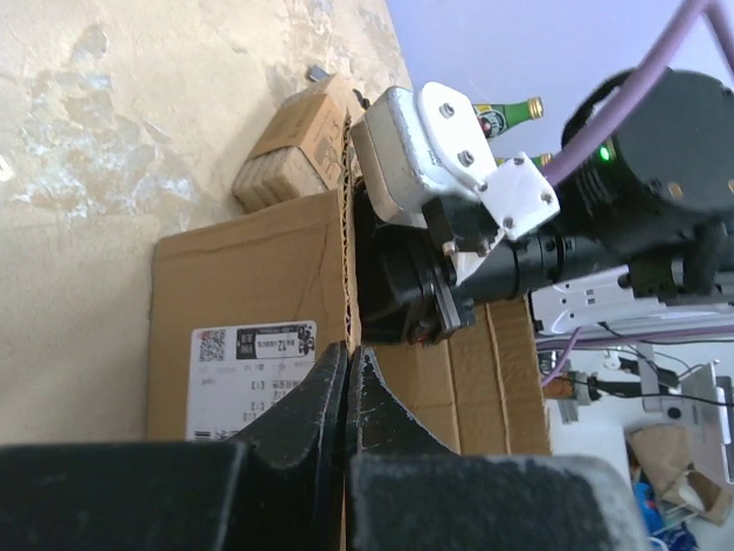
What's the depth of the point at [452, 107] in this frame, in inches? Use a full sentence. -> From the lens, the point at [452, 107] is about 6.4in away.
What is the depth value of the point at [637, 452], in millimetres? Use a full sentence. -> The point at [637, 452] lies at roughly 2594mm from the camera.
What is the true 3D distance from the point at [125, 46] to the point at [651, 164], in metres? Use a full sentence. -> The distance separating the point at [125, 46] and the point at [651, 164] is roughly 0.290m.
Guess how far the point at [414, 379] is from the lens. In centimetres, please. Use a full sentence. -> In camera coordinates, the point at [414, 379] has a depth of 28.5cm.
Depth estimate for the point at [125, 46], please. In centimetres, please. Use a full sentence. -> The point at [125, 46] sits 27.5cm from the camera.
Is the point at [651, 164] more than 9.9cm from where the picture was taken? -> yep
